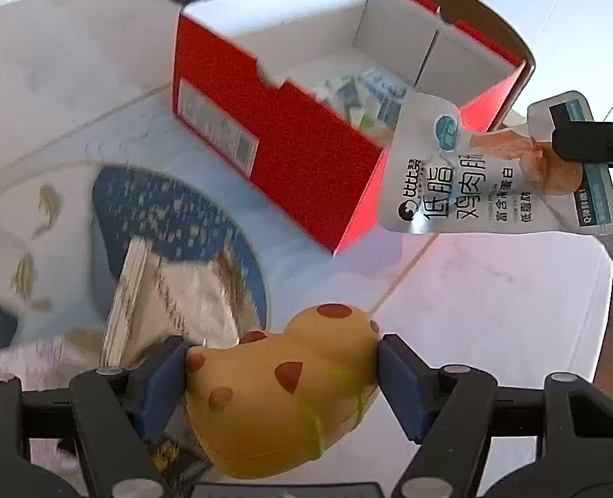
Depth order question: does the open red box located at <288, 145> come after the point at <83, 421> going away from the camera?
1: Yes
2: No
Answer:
1: Yes
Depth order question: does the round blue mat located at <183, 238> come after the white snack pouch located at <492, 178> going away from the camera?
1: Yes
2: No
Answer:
1: Yes
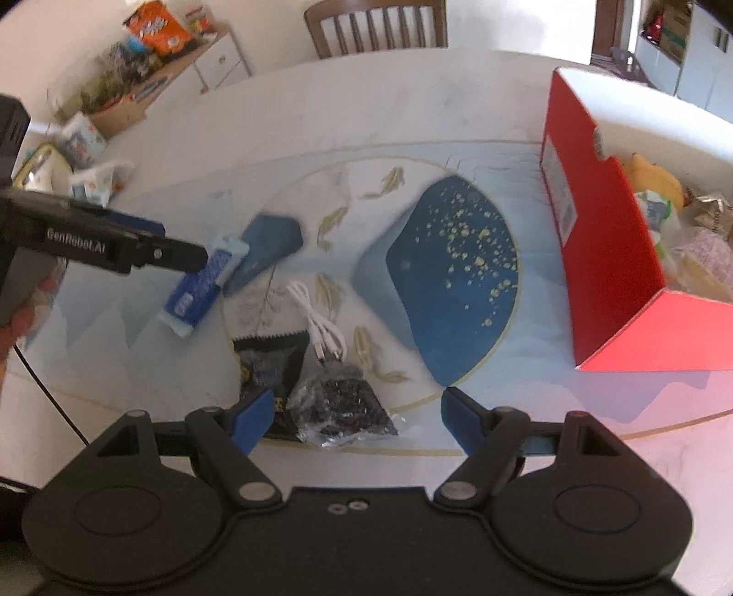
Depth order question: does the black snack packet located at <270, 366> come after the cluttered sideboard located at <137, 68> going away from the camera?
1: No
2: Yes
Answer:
1: No
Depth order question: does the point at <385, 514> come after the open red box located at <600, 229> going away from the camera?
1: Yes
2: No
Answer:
2: No
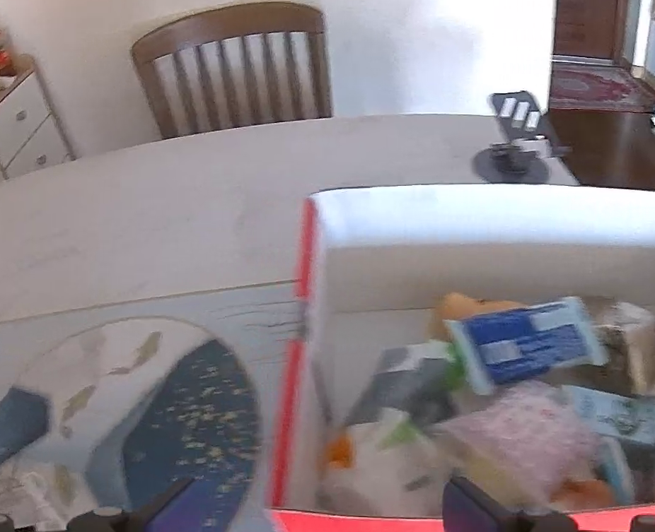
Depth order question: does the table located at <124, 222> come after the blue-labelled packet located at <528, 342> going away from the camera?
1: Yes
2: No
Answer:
1: Yes
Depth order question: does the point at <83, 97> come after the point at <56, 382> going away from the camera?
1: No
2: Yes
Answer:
2: Yes
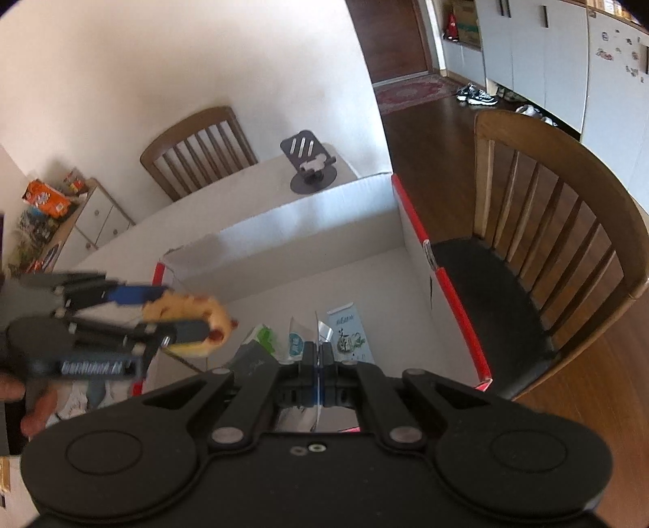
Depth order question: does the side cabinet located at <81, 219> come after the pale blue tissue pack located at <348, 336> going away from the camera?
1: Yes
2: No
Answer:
1: Yes
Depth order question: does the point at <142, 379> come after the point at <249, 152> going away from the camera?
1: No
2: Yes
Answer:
1: No
